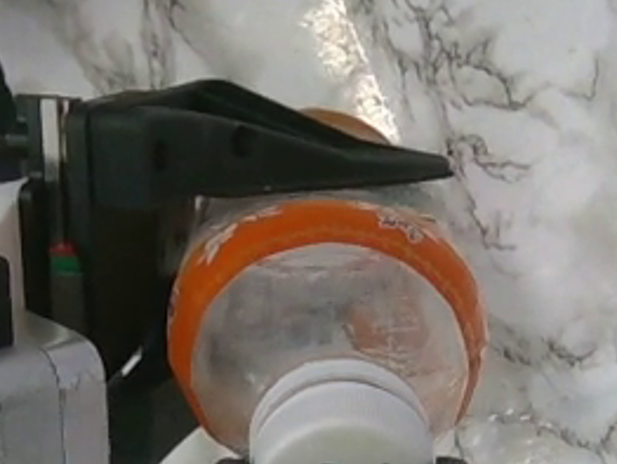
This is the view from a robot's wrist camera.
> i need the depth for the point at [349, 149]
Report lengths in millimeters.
I'd estimate 267 millimeters.
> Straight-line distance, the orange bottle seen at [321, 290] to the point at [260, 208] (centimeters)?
Best guess: 2.3 centimeters.
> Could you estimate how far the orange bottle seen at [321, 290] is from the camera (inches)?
It's about 7.2 inches away.
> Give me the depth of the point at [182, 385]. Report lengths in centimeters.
18.8 centimeters.
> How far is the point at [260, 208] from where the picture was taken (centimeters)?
19.3 centimeters.
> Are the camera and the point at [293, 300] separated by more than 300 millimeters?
No
